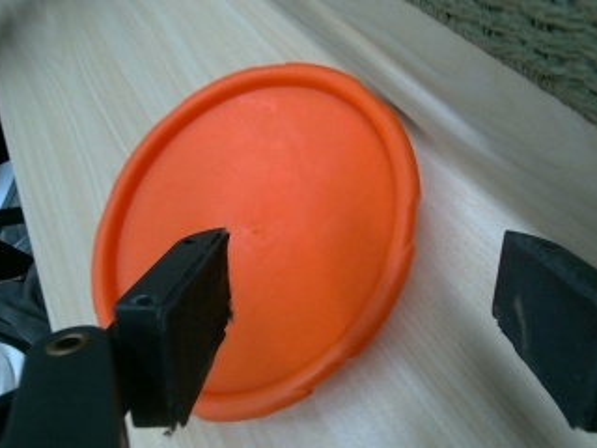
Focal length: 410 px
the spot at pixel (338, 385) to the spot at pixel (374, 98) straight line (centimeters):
11.0
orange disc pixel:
(291, 204)
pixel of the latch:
Not in view.
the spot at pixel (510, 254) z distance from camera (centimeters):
9.1
